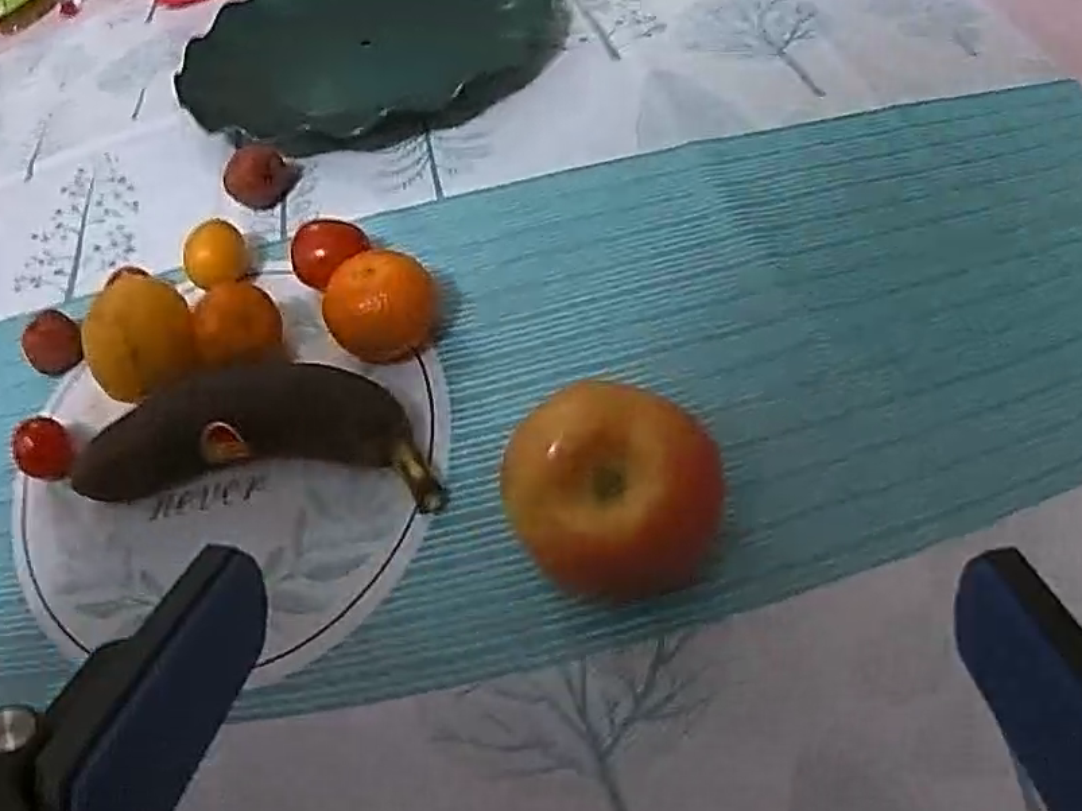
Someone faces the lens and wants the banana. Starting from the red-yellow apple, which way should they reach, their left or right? right
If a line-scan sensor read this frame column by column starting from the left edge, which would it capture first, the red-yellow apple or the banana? the banana
